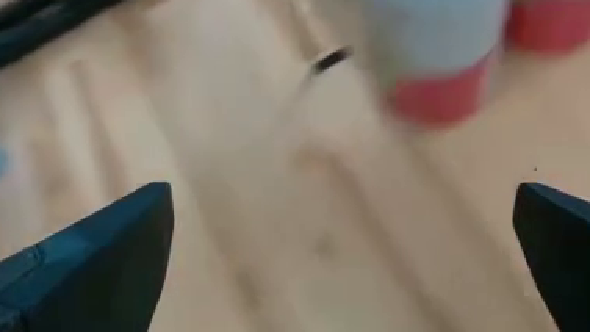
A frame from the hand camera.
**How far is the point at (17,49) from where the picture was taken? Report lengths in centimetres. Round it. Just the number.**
56

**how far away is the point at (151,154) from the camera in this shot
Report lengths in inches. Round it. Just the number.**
19

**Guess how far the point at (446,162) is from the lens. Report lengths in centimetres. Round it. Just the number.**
41

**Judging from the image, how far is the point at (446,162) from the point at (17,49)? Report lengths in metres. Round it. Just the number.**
0.48

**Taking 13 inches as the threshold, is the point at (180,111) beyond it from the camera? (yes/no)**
yes

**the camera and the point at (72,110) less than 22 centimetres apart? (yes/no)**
no

